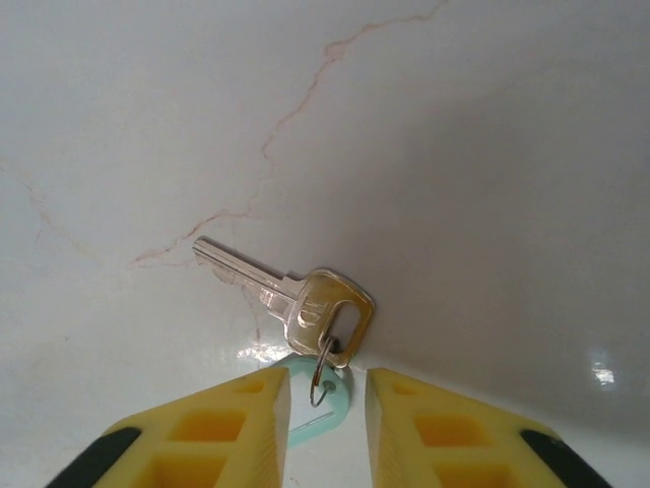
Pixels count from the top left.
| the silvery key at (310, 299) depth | 10 centimetres. |
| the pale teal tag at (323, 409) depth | 11 centimetres. |
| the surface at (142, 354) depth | 13 centimetres. |
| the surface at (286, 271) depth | 11 centimetres. |
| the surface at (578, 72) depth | 8 centimetres. |
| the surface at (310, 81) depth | 9 centimetres. |
